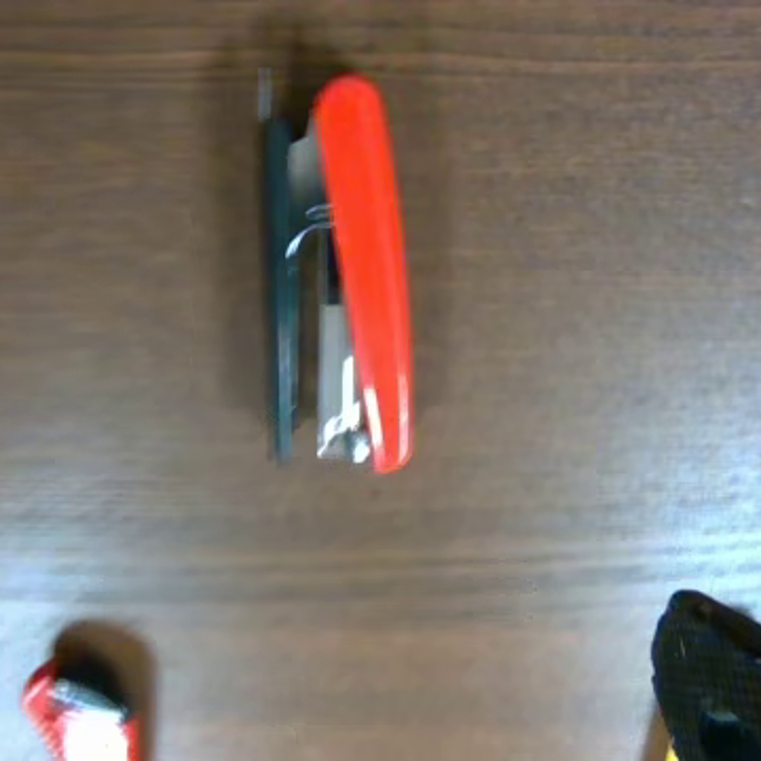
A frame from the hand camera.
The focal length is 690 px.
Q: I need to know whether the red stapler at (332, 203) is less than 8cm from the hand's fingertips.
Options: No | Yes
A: No
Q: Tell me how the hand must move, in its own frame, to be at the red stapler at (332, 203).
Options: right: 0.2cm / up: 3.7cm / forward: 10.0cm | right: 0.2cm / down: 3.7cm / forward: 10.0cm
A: right: 0.2cm / up: 3.7cm / forward: 10.0cm
